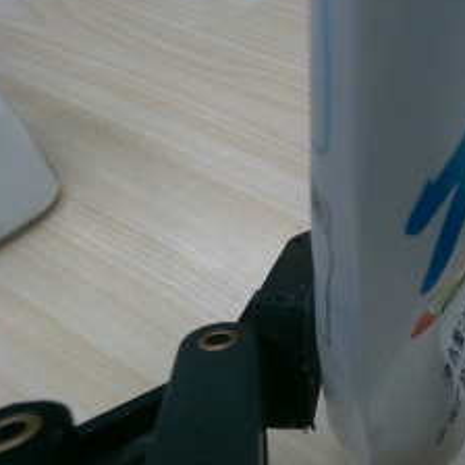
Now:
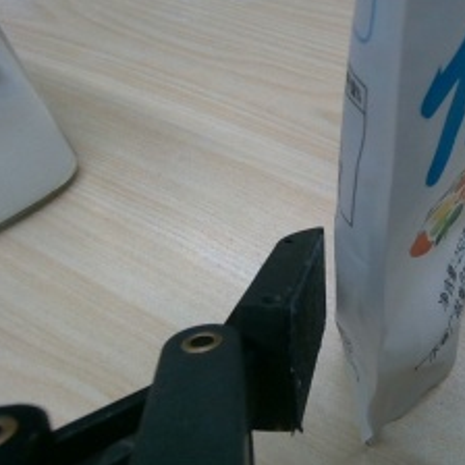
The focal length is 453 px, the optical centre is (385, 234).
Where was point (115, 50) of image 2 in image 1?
[107, 58]
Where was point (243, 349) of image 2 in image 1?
on the gripper
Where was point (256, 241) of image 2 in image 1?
[252, 284]
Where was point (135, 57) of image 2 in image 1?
[129, 66]
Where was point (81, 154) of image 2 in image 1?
[64, 176]
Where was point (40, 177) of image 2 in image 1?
[15, 206]
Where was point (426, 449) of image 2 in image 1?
out of view
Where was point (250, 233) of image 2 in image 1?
[245, 274]
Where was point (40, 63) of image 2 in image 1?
[25, 69]
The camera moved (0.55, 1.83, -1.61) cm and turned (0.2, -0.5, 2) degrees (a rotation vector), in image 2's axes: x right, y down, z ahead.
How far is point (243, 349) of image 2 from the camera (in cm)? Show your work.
Same point in image 1: it moves with the camera, so can't triangulate
Depth by eye ~ 6.9 cm
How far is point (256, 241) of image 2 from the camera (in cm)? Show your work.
Same point in image 1: (252, 284)
Lens distortion: small
Corrected for the turn = (252, 284) rotated by (-0.2, 0.5, -2) degrees = (258, 290)
Shift in y = 290 - 241 = 49 px
Pixels from centre = 290 - 234 = 56 px
Depth = (focal length * move down - pixels from centre * move ahead) / shift = (453 * 1.83 - 56 * (-1.61)) / 49 = (828.99 - (-90.16)) / 49 = 919.15 / 49 = 18.8 cm
